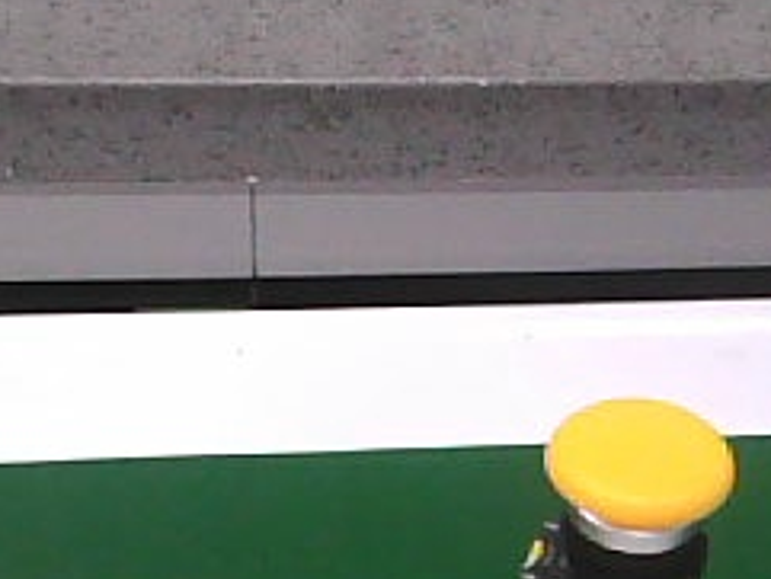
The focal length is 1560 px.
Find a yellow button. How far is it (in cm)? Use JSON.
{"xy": [638, 462], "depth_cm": 31.8}
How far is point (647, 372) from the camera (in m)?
0.579
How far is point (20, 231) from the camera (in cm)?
57.6
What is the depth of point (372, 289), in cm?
60.9
